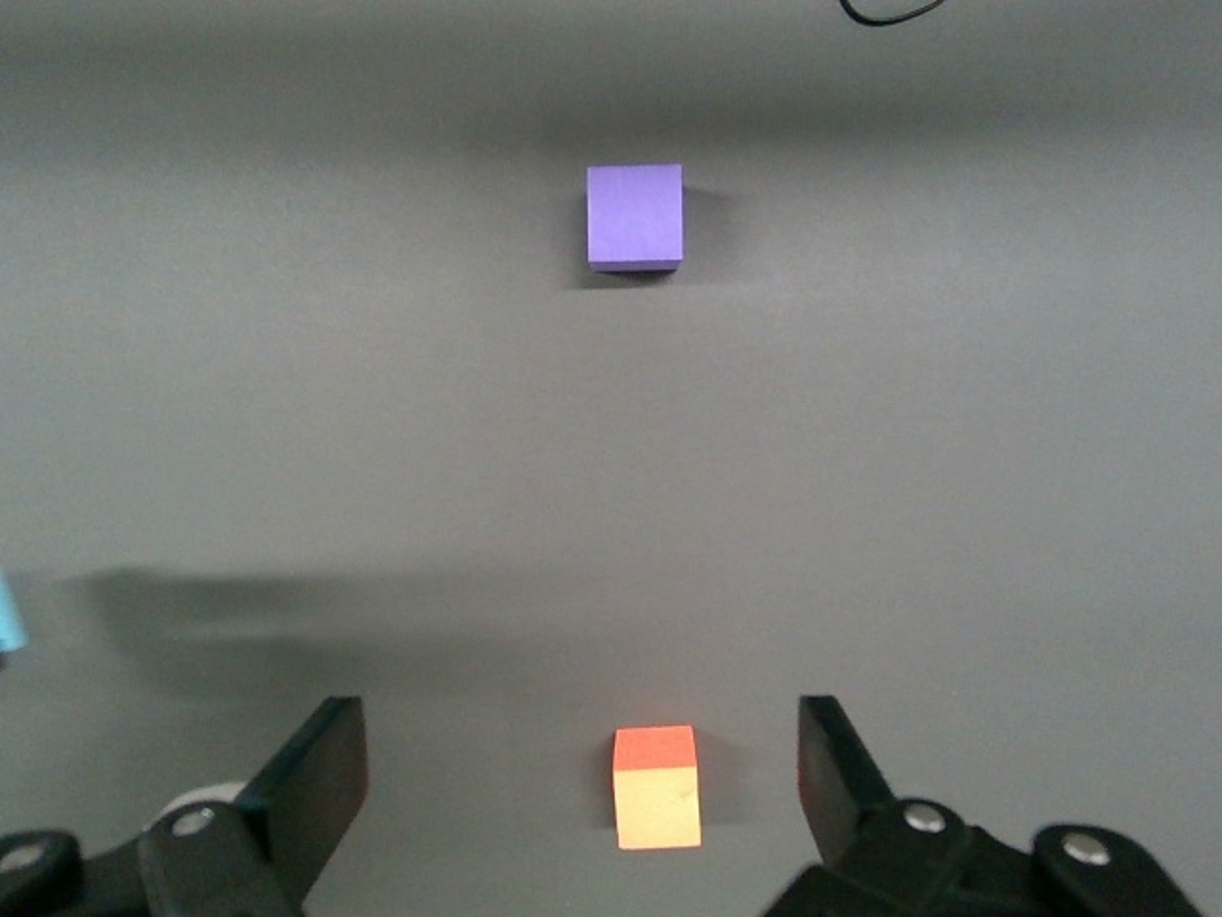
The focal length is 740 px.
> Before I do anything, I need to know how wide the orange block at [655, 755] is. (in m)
0.059 m
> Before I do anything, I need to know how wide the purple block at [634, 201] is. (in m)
0.060 m
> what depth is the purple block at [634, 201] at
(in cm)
47.4 cm
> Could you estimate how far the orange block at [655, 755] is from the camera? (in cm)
54.5 cm
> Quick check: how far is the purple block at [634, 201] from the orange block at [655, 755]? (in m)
0.391 m
